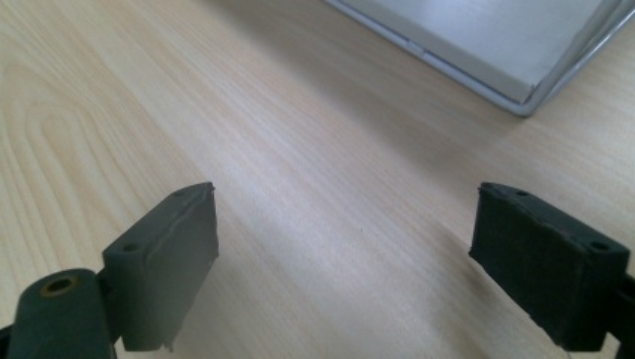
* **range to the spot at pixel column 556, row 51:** 5.4 inches
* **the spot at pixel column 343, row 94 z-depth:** 5.8 inches
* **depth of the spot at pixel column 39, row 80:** 6.3 inches
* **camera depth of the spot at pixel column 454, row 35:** 5.7 inches
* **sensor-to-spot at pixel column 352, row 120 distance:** 5.5 inches
